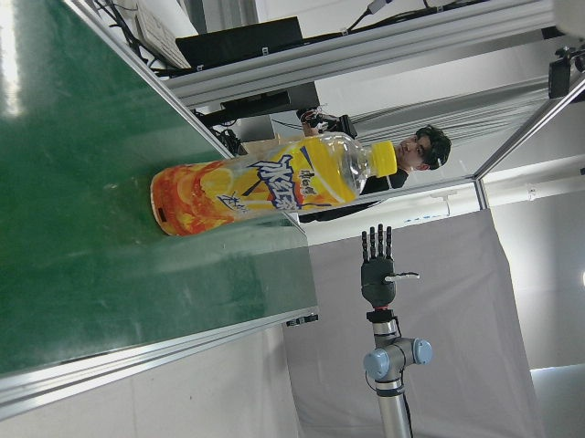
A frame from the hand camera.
Q: How far is the belt near [82, 237] from where the picture was taken? In cm, please.
A: 26.8 centimetres
Q: distance from camera to the point at [31, 251]? In cm, please.
A: 22.4 centimetres
Q: Estimate how far from the lens the point at [95, 369] is. In cm, please.
A: 26.1 centimetres
Q: camera-to-point at [491, 402] minus camera-to-point at [146, 417]? In cm, please.
A: 91.3 centimetres
